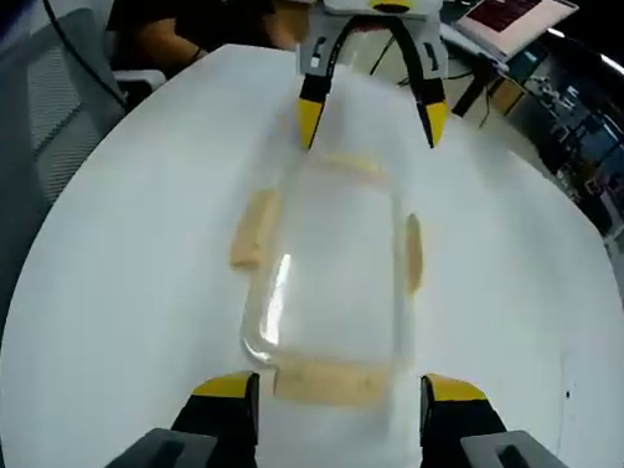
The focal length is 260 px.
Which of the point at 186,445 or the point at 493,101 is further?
the point at 493,101

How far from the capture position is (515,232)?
0.877ft

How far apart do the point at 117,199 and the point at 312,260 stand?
16.7 cm

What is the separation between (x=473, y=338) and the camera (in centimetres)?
17.2

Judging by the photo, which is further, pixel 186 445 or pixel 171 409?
pixel 171 409

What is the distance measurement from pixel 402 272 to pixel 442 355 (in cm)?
7.1

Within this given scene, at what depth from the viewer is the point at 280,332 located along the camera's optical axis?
0.485 feet

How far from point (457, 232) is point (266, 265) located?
186 mm

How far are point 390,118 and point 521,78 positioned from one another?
17.650ft

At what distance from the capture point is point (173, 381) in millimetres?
117

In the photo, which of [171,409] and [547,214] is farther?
[547,214]

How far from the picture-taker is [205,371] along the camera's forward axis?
125mm

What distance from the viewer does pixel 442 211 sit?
24.3cm

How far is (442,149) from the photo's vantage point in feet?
1.038

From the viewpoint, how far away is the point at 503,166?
0.366 metres

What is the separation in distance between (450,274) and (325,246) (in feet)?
0.371

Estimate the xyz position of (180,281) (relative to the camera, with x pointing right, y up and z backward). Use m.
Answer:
(-0.084, -0.028, -0.151)

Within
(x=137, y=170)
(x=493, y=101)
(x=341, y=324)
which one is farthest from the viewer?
(x=493, y=101)

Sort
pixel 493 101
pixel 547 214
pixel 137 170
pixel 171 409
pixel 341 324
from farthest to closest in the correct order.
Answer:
pixel 493 101 > pixel 547 214 > pixel 137 170 > pixel 341 324 > pixel 171 409

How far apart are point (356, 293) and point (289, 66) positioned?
364 millimetres

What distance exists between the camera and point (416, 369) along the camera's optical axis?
0.151 meters

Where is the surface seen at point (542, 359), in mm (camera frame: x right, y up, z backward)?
(247, -128, -174)

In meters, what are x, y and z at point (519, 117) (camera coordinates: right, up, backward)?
(3.454, 2.164, -3.138)
